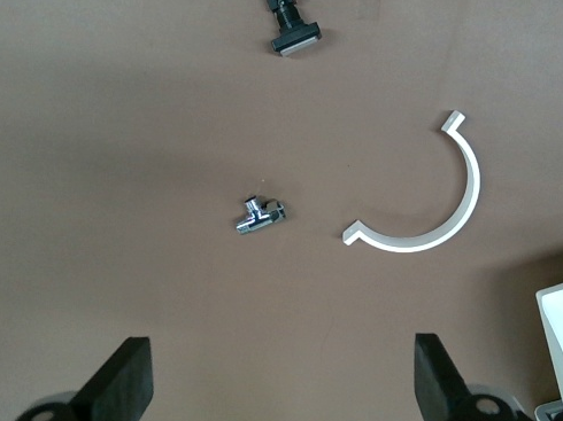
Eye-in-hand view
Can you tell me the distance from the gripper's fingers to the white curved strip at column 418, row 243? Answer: 380 mm.
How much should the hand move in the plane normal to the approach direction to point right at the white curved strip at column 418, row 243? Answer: Right: 132 mm, then down: 47 mm.
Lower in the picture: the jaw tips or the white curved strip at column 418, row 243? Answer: The jaw tips.
